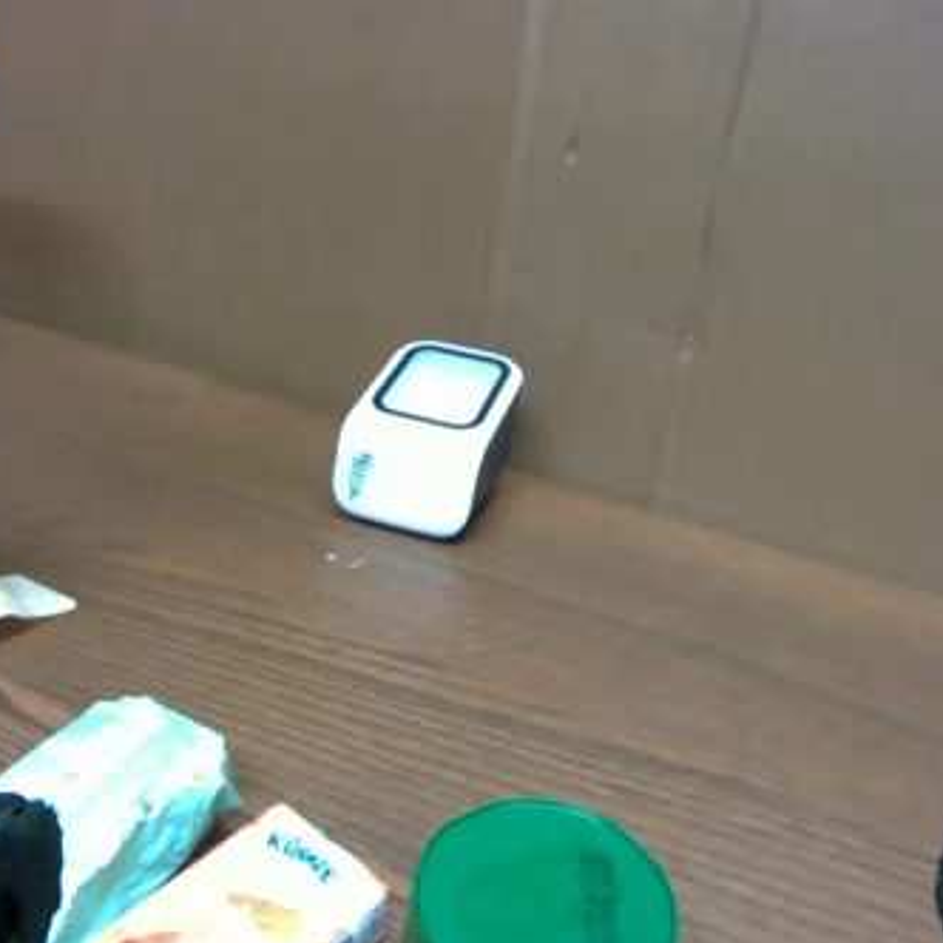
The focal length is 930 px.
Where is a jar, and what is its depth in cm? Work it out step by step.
Pixel: (541, 924)
Edge pixels: (410, 910), (674, 910)
Apparent size = 674 - 410 = 264 px
Physical size ≈ 6.3 cm
Depth = focal length * physical size / apparent size = 930 * 6.3 / 264 = 22.2 cm
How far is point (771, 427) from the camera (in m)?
0.602
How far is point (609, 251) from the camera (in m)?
0.610
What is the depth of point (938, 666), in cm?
50.5
